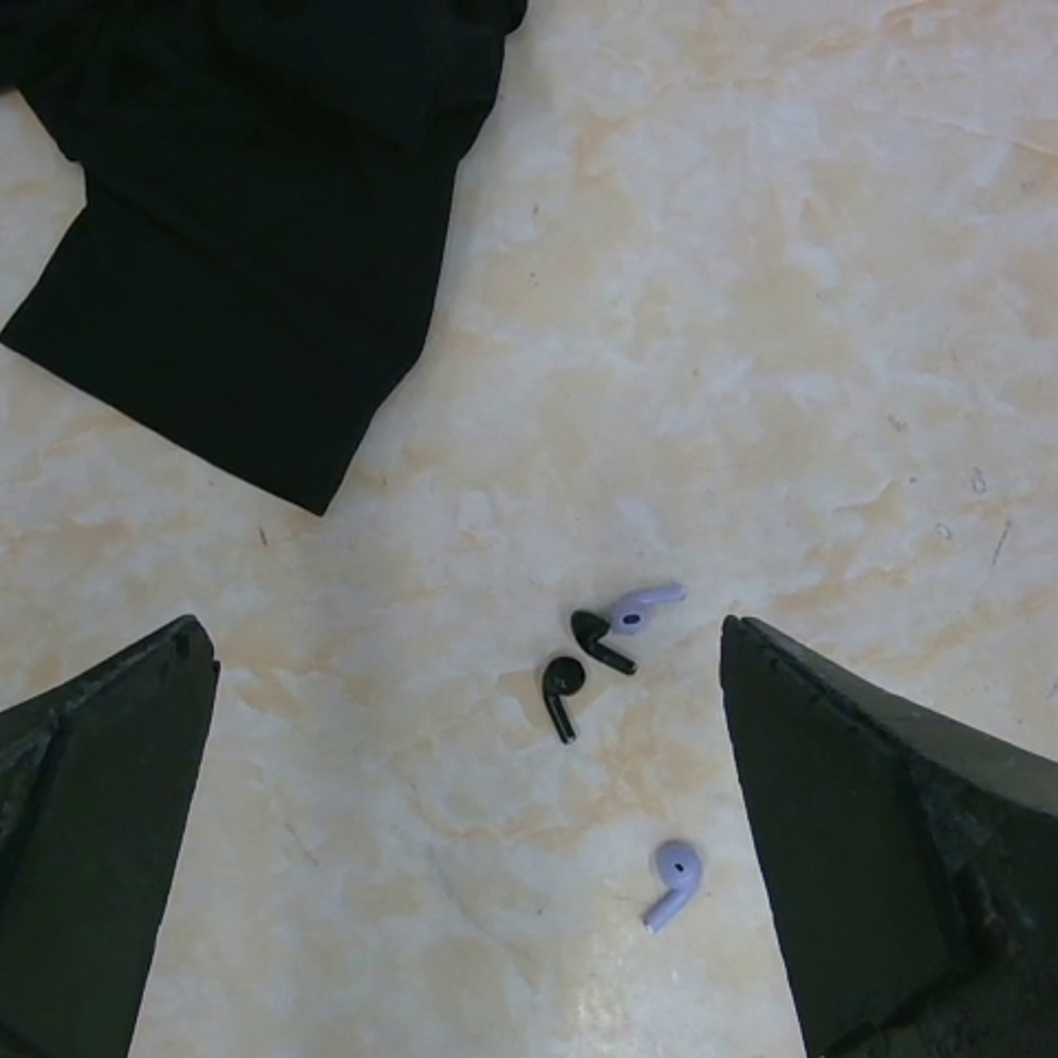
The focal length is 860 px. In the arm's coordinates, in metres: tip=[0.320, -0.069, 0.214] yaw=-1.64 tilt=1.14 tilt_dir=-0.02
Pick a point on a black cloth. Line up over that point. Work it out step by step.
Black cloth: at (254, 221)
Going straight down, the gripper lands at: (528, 712)
Gap right in the picture ~ -0.112 m
Gap up in the picture ~ 0.205 m
Picture right, in the arm's axes = (cos(yaw), sin(yaw)) = (cos(-1.64), sin(-1.64)) = (-0.069, -0.998)
Picture up, in the arm's axes = (-sin(yaw), cos(yaw)) = (0.998, -0.069)
Move = gap right * picture right + gap up * picture up = -0.112 * (-0.069, -0.998) + 0.205 * (0.998, -0.069) = (0.212, 0.098) m
Goal = tip + move = (0.320, -0.069) + (0.212, 0.098) = (0.532, 0.029) m
Distance to move = sqrt(0.212**2 + 0.098**2) = 0.234 m
Lined up to begin with (within 0.02 m)? 0.234 >= 0.02, so no
